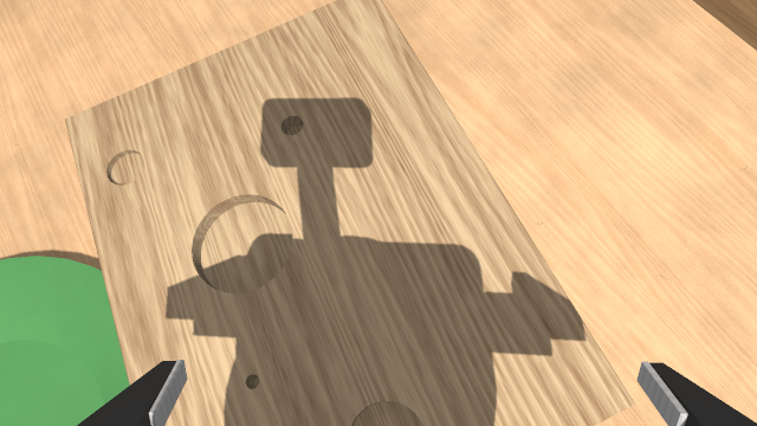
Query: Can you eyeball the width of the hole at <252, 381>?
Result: 0.5 centimeters
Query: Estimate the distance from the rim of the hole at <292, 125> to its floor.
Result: 0.8 centimeters
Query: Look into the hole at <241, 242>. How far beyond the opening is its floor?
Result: 0.9 centimeters
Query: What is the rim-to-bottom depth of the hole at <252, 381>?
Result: 0.9 centimeters
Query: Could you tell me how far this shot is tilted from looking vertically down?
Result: 22 deg
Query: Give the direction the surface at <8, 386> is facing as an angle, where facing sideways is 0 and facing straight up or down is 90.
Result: 90 deg
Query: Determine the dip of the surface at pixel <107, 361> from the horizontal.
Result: 21 deg
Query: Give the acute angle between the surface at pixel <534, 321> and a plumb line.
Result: 90 deg
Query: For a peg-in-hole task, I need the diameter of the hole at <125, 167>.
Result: 1.7 centimeters
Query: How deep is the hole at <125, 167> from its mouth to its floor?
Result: 0.3 centimeters
